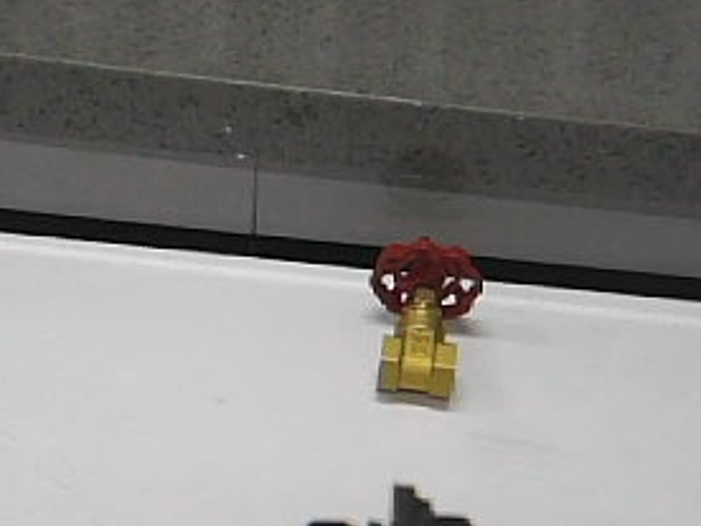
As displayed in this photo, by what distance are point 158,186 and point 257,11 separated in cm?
11.3

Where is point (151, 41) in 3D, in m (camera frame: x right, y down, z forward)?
(-0.098, -0.108, 0.620)

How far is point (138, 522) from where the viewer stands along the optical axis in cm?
47.9

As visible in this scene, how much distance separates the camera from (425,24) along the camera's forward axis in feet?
2.21

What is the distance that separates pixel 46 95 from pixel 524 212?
238 mm

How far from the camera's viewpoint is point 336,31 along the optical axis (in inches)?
25.76

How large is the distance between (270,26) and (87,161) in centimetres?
11.7

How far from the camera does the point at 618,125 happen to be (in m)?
0.59

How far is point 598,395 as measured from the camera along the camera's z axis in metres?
0.57

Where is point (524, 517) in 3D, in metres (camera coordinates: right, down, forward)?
(0.070, 0.103, 0.498)

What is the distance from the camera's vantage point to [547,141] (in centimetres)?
59.5

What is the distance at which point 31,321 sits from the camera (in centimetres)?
58.1

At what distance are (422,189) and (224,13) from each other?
0.14 meters

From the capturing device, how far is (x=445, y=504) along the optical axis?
49.9 centimetres

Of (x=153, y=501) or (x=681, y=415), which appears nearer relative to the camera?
(x=153, y=501)

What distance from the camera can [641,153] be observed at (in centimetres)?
59.6

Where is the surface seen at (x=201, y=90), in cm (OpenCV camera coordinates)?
(-7.0, -8.1, 59.3)

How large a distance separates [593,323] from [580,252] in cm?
4.0

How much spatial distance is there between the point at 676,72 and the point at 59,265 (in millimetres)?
329

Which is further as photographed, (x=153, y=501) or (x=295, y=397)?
(x=295, y=397)
